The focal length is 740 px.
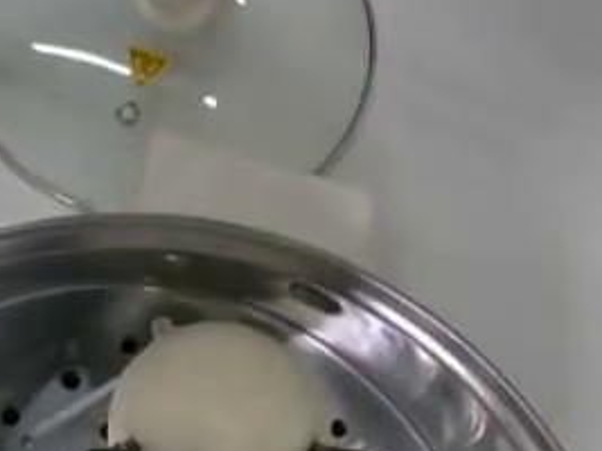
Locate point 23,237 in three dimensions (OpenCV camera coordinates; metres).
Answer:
(-0.078, 0.003, 0.200)

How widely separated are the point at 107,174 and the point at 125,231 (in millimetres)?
244

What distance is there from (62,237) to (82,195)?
0.792ft

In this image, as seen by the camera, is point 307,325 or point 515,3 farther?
point 515,3

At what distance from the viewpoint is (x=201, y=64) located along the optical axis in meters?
0.49

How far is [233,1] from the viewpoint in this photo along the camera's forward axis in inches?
20.29

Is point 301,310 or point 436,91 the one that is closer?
point 301,310

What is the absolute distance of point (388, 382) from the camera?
0.839ft

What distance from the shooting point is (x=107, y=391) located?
26.0 centimetres

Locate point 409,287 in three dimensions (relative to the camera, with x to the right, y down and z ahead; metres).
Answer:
(0.067, 0.040, 0.487)

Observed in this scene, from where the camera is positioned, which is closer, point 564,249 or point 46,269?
point 46,269

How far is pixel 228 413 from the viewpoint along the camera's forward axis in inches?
8.92

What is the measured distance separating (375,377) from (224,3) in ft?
1.08

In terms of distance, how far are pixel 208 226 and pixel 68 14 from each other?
320 mm

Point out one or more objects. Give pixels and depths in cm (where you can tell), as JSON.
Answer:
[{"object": "bun", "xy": [213, 409]}, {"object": "steamer wall", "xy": [488, 445], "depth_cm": 24.3}]

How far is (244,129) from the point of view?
1.583ft

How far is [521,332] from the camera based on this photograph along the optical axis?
500 millimetres

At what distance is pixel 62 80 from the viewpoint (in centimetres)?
45.9
